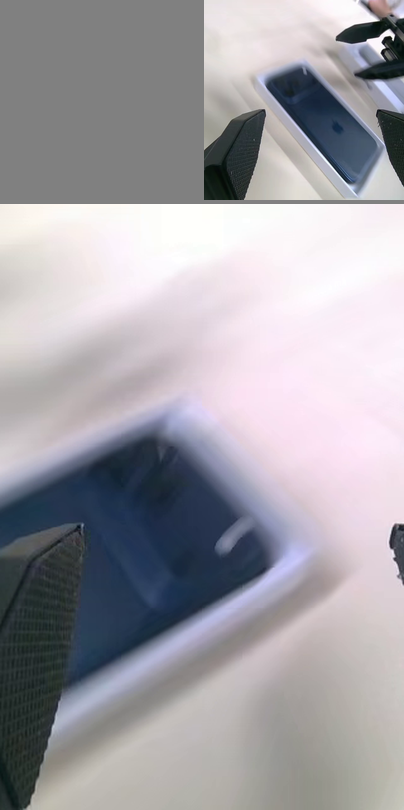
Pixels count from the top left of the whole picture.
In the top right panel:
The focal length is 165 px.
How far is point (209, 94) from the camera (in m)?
0.177
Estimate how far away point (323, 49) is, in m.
0.321
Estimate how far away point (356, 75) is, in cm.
20.4
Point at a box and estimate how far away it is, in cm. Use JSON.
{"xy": [298, 135], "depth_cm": 18.5}
